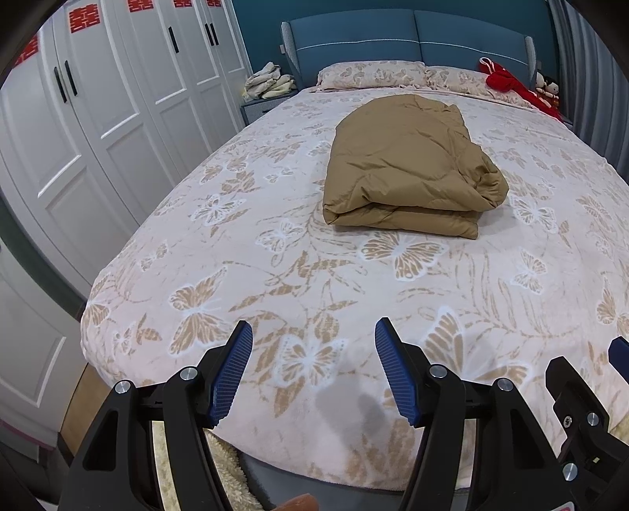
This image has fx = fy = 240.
The surface at (x=482, y=325): less than 28cm from camera? Answer: yes
Where along the depth axis is the tan quilted garment, counting from the camera? Report lengths in cm. Digits only. Answer: 28
The bed at (x=275, y=275) and the surface at (x=311, y=151): which is further from the camera? Answer: surface at (x=311, y=151)
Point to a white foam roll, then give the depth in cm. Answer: not visible
